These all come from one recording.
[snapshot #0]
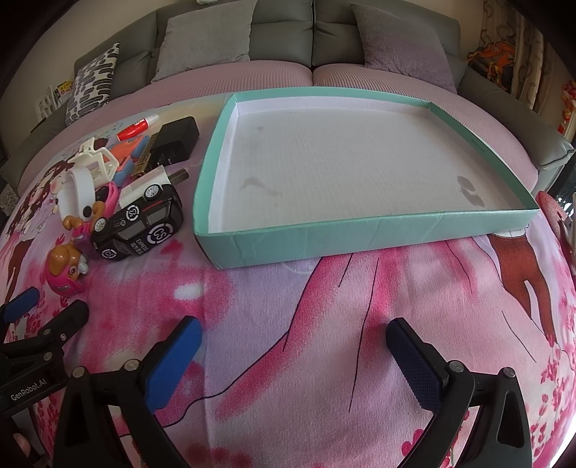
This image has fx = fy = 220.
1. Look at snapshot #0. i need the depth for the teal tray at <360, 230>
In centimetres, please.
10.0
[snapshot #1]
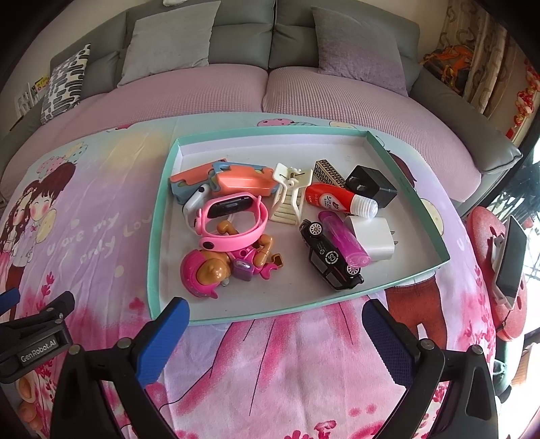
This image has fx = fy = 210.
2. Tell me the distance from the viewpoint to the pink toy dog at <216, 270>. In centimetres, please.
14.0
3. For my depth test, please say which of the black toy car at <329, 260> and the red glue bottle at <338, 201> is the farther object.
red glue bottle
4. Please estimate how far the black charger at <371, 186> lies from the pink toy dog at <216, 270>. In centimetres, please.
16.4
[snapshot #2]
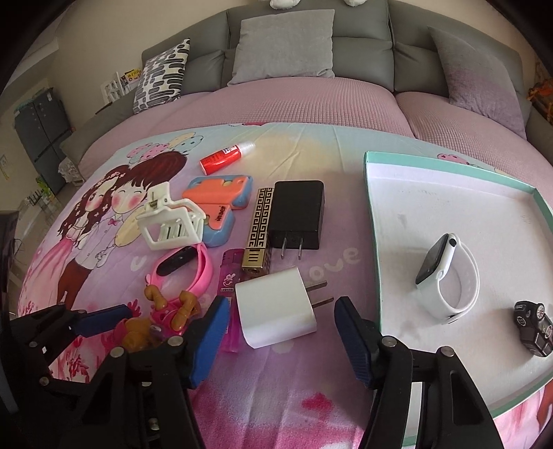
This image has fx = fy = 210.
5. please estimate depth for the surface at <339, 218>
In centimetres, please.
17.8
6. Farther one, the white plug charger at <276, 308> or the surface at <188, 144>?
surface at <188, 144>
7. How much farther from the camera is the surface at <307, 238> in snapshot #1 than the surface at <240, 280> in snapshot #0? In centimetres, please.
5.2
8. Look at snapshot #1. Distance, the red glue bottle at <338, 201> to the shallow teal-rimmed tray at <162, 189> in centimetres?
18.1
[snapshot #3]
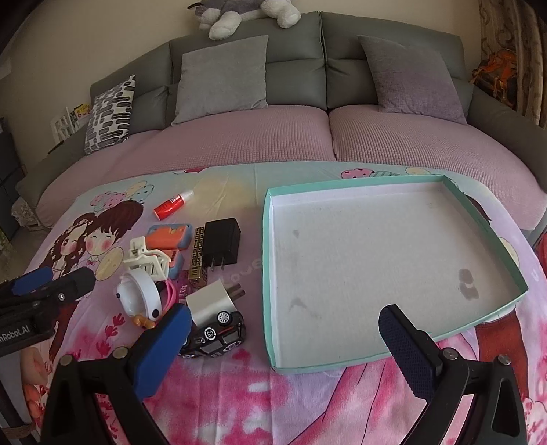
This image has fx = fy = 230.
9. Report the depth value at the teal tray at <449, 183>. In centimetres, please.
27.5
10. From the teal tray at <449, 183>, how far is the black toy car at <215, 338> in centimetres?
38.0
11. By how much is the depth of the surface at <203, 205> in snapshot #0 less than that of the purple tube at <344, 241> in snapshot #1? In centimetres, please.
4.8
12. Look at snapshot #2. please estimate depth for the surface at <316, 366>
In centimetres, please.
11.3
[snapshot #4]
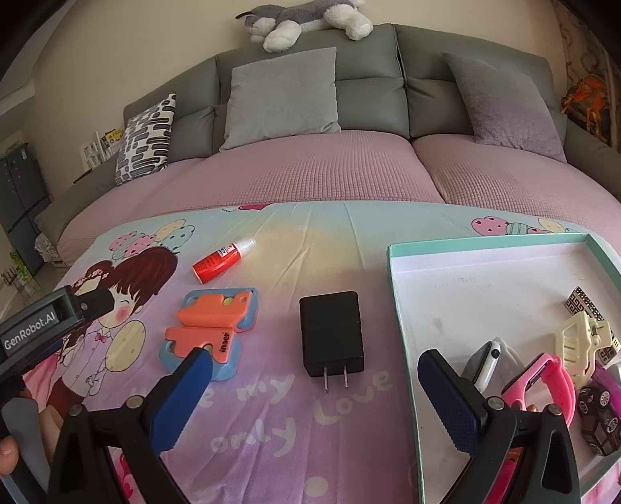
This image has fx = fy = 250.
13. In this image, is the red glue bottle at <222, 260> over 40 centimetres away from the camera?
no
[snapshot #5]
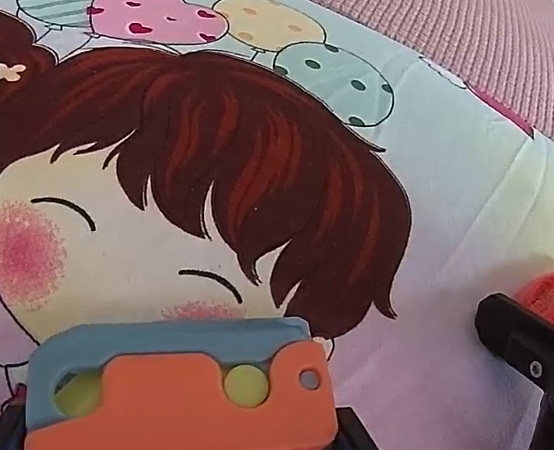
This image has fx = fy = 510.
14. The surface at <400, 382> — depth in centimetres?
13.9
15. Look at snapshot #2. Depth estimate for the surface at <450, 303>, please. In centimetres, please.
11.2
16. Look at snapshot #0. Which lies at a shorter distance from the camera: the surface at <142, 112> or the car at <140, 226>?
car at <140, 226>
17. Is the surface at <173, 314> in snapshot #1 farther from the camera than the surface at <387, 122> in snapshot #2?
no
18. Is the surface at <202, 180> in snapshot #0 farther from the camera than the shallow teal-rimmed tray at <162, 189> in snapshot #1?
no
